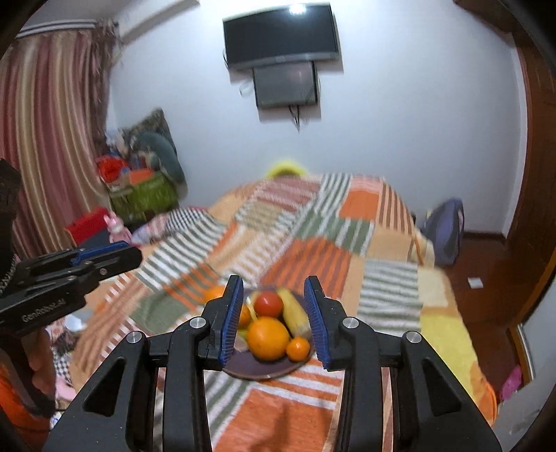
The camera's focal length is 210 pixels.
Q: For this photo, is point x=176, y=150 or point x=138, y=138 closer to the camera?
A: point x=138, y=138
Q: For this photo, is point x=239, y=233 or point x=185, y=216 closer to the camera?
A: point x=239, y=233
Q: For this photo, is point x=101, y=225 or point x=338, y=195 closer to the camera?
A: point x=338, y=195
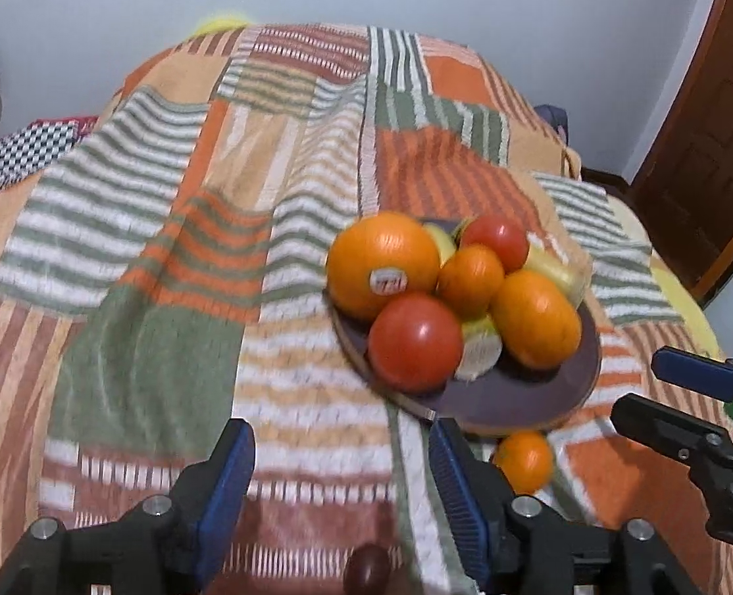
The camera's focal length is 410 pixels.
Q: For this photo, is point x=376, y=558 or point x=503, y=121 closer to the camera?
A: point x=376, y=558
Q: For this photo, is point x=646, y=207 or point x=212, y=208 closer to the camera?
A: point x=212, y=208
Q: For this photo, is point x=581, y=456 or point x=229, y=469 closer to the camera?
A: point x=229, y=469
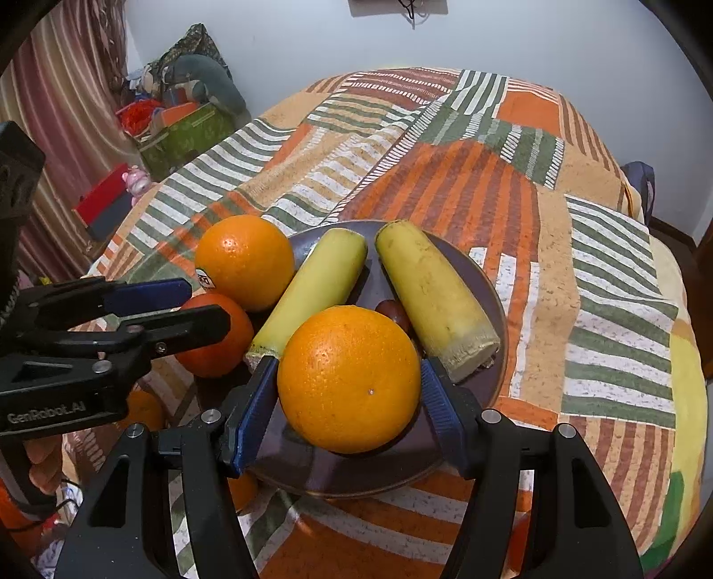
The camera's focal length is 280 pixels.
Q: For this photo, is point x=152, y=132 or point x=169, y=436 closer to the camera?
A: point x=169, y=436
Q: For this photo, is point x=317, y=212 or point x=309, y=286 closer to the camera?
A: point x=309, y=286
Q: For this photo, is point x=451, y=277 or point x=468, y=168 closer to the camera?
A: point x=451, y=277
